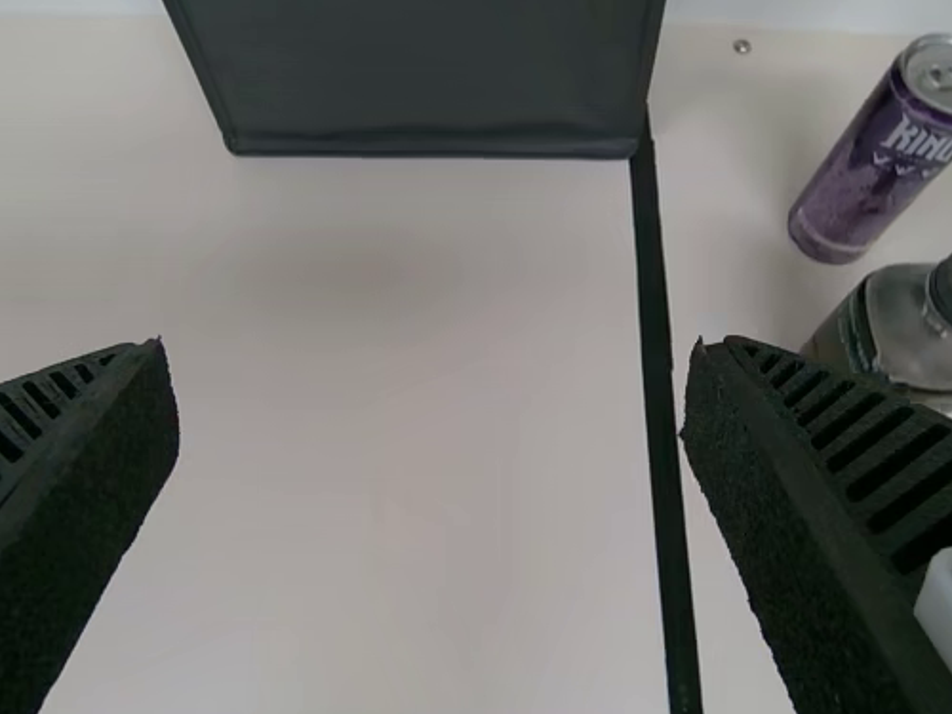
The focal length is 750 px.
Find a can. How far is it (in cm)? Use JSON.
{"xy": [893, 151], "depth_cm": 40.0}
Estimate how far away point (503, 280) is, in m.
0.492
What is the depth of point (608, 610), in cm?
40.7
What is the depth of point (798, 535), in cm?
7.7
